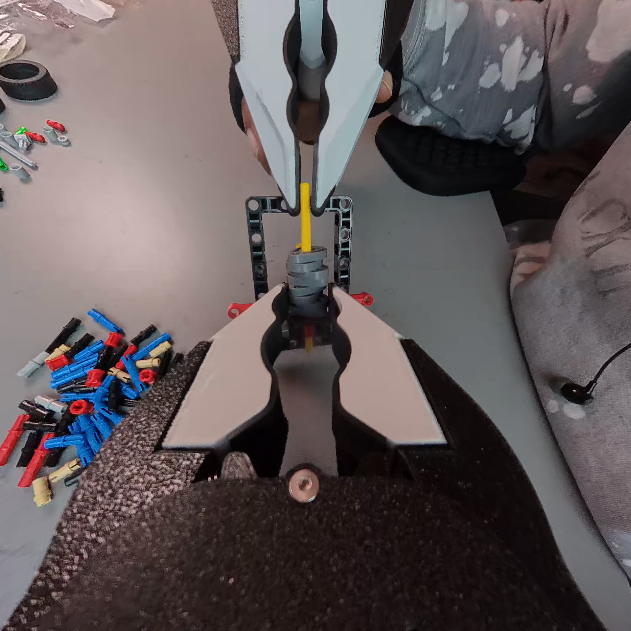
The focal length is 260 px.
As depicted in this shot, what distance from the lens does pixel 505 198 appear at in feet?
1.100

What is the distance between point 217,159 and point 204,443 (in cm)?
27.3

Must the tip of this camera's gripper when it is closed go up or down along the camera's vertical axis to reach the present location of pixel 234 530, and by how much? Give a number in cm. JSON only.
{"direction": "down", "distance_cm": 5.1}

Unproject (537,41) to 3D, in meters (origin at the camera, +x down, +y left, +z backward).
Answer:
(-0.247, -0.200, -0.239)

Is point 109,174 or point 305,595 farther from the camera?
point 109,174

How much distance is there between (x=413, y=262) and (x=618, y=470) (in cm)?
17.9

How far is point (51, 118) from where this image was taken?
246 mm

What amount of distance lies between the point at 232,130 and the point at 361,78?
0.220 metres

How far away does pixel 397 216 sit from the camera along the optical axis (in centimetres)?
25.8

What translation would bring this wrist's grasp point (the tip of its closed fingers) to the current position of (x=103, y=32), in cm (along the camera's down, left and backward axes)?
(-33.3, 26.0, -17.3)

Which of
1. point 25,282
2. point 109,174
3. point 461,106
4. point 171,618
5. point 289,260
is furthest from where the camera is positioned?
point 461,106

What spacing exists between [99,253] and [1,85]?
0.715 ft

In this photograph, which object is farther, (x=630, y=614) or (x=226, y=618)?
(x=630, y=614)

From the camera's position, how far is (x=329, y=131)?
0.111 m

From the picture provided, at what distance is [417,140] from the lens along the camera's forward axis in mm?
287

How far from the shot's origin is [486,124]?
27.1 centimetres

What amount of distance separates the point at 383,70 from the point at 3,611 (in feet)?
0.913

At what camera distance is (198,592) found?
1.55 inches

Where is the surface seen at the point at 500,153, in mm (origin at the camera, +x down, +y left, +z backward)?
(-184, -209, -301)

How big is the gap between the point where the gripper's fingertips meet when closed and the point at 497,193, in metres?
0.320

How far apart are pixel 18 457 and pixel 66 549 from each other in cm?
14.2

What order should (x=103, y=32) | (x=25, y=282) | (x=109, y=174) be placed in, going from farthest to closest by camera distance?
(x=103, y=32), (x=109, y=174), (x=25, y=282)

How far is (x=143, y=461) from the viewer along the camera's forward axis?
59mm

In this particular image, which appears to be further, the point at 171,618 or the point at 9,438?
the point at 9,438

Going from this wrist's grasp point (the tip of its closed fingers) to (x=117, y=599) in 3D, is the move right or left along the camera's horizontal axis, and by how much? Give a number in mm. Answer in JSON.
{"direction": "left", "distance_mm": 29}

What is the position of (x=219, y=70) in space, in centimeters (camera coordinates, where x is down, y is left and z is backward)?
(-30.1, 11.8, -32.6)

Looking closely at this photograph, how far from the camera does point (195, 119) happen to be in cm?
27.7
